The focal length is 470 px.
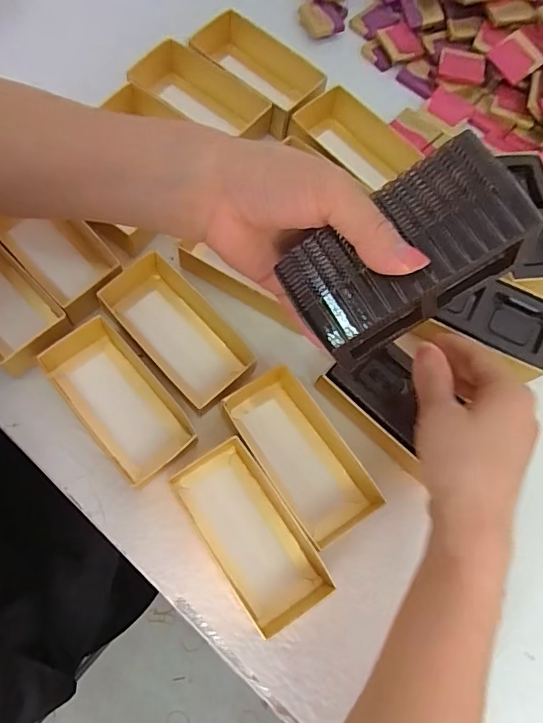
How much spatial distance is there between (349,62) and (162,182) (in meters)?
0.346

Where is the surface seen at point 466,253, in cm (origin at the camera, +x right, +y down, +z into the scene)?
(9.3, -5.1, 25.7)

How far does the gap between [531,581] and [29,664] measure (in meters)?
0.419

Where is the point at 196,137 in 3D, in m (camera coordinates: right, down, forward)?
(-0.041, -0.111, 0.245)

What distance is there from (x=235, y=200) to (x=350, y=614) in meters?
0.264

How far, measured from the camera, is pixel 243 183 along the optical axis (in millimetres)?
244

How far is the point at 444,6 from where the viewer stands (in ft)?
1.669

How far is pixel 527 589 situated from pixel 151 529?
0.255 metres

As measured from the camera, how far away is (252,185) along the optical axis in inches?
9.60

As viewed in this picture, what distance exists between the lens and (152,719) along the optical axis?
2.736 feet

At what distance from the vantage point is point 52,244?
0.366 meters

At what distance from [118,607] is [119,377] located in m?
0.389

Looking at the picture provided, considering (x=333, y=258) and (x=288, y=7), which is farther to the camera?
(x=288, y=7)

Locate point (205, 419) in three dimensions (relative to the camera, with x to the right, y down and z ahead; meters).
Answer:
(-0.053, 0.045, 0.336)

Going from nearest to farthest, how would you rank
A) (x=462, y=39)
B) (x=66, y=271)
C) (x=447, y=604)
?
1. (x=447, y=604)
2. (x=66, y=271)
3. (x=462, y=39)

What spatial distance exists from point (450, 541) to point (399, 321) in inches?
4.77

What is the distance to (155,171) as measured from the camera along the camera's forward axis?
247 millimetres

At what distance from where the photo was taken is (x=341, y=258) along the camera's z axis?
0.255 meters

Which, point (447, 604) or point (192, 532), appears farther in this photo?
point (192, 532)

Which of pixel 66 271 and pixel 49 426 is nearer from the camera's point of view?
pixel 49 426

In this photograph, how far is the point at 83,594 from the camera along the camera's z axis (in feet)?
1.489

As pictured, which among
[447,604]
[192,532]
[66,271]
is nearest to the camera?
[447,604]

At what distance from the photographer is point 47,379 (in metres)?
0.325
